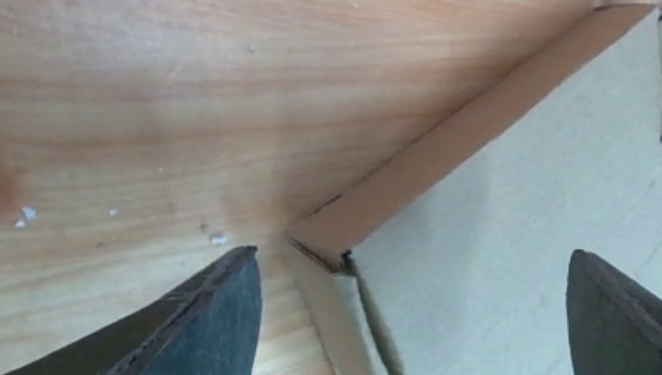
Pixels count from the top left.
Question: Pixel (x=106, y=17) is how far from the camera? I need it in mm.
Answer: 147 mm

Question: does pixel (x=577, y=335) exceed 60 mm in distance from the camera
Answer: yes

Question: How far into the scene is pixel (x=460, y=167), counting from the camera? I need it in mm.
Answer: 174 mm

Question: distance from pixel (x=121, y=145) to pixel (x=577, y=335)? I need it in mm.
Answer: 98 mm

Question: Can you tell how far pixel (x=218, y=124) is from the camera? I need it in mm.
Answer: 166 mm

